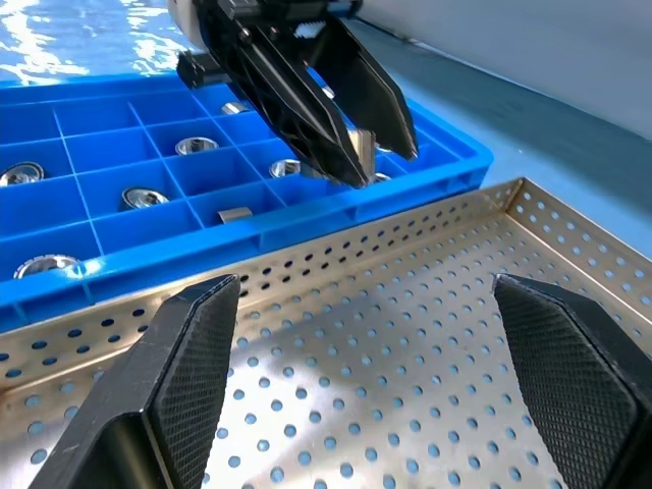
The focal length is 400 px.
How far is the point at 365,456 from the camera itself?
197 millimetres

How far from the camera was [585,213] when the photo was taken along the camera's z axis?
38.5 centimetres

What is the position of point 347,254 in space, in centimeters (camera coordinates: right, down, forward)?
(1.9, 0.6, 28.1)

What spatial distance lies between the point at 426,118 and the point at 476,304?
183mm

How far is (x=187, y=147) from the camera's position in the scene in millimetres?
328

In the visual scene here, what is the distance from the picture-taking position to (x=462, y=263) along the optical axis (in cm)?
31.3

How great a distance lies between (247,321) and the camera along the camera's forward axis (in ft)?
0.809

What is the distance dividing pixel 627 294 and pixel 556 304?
0.293 m

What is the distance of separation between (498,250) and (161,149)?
290 millimetres

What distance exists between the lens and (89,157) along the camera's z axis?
304 millimetres

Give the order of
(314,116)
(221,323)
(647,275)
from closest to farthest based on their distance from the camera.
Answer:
(221,323) < (314,116) < (647,275)

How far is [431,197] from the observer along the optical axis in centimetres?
30.7

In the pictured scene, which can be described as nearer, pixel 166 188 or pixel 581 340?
pixel 581 340

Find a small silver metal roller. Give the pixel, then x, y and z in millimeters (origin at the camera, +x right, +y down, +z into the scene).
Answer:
(358, 145), at (16, -43, 172)

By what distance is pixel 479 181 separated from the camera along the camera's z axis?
33.6 centimetres

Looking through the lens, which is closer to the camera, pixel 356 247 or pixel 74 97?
pixel 356 247

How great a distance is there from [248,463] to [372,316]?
0.115 m

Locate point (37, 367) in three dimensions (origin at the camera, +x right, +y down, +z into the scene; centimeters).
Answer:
(-13.8, 5.9, 19.4)
